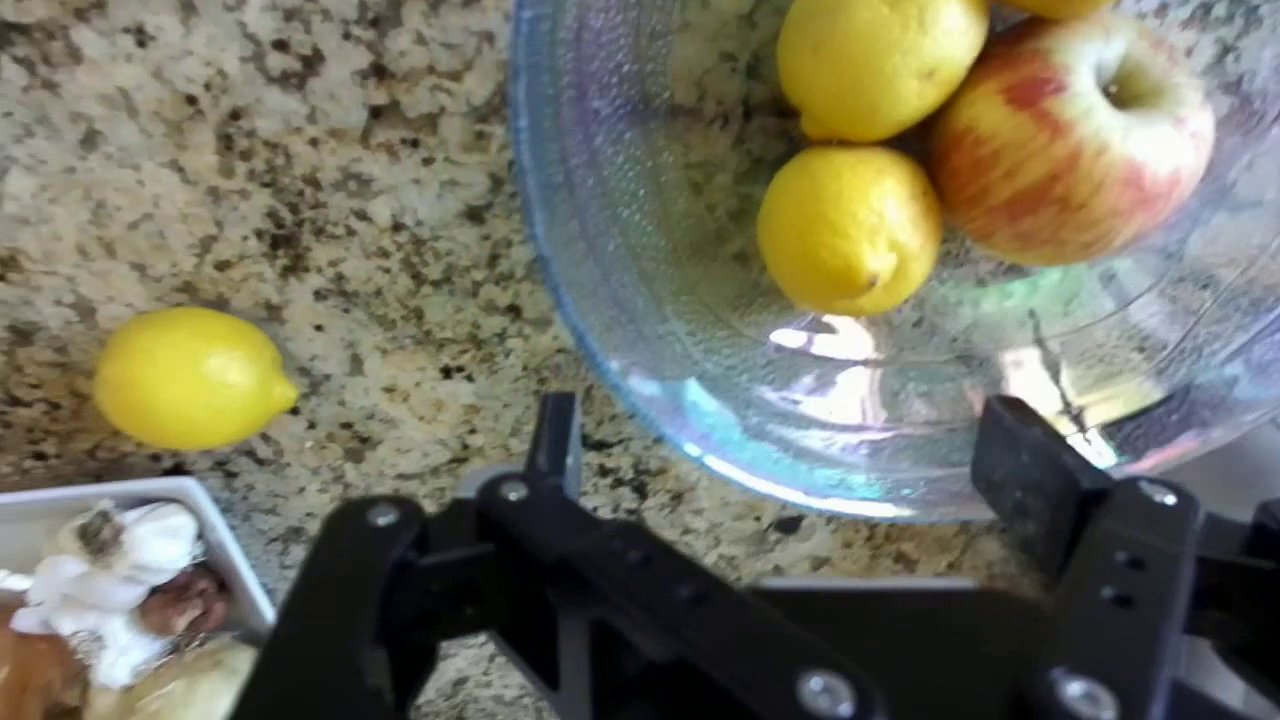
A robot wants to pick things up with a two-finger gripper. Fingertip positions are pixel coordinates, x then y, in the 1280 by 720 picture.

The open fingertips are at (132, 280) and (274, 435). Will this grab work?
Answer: Yes

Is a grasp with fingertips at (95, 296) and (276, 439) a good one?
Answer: Yes

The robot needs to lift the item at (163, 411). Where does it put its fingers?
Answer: [[94, 307], [306, 425]]

